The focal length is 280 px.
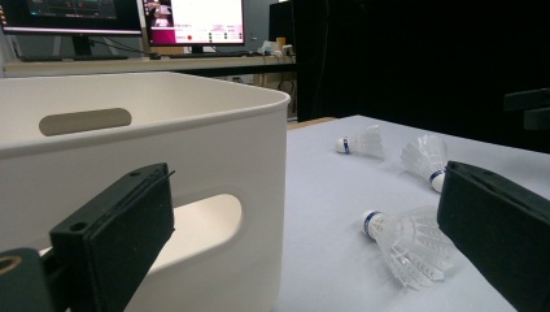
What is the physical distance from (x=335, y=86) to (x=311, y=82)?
14.0 centimetres

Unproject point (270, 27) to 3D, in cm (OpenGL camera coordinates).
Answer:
(-4.0, 104.4, -229.3)

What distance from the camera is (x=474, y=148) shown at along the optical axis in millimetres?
505

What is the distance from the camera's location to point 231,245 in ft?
0.491

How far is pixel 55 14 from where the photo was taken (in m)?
1.364

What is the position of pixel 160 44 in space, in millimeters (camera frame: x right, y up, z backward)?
(-689, 664, -1676)

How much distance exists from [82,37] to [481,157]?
186.0cm

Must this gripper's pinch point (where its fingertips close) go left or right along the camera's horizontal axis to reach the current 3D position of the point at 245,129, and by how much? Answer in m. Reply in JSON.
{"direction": "left", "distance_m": 0.023}

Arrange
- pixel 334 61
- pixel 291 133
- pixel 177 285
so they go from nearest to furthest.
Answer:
pixel 177 285
pixel 291 133
pixel 334 61

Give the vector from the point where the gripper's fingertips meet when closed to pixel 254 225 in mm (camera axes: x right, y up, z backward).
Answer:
(-21, -31, -41)

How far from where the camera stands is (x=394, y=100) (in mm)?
1371

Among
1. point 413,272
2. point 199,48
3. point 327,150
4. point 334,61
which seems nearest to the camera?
point 413,272

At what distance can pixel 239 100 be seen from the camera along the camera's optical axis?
0.666 feet

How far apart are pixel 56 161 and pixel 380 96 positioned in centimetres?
152.4

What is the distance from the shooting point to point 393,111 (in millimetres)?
1390

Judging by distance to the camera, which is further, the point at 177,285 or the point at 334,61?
the point at 334,61

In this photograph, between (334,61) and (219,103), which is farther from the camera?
(334,61)

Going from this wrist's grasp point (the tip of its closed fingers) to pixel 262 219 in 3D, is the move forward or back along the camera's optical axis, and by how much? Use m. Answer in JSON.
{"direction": "forward", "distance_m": 0.043}

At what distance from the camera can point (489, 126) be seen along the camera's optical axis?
1.018 meters

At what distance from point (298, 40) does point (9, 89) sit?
1.424 meters

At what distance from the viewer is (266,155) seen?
0.469 ft

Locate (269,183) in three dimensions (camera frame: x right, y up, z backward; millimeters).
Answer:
(-3, -15, -150)

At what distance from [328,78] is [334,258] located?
1444 millimetres

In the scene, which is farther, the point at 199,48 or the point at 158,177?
the point at 199,48

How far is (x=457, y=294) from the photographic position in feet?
0.696

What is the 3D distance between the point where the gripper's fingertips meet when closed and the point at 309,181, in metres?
0.289
